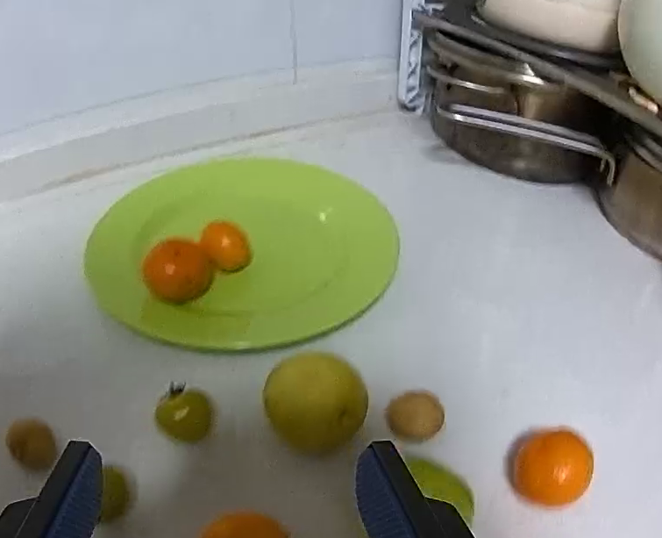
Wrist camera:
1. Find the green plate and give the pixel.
<337, 307>
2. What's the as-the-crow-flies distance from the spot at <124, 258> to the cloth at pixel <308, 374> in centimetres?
no cloth in this image
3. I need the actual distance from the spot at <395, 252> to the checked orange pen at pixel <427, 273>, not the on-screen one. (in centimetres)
checked orange pen not found
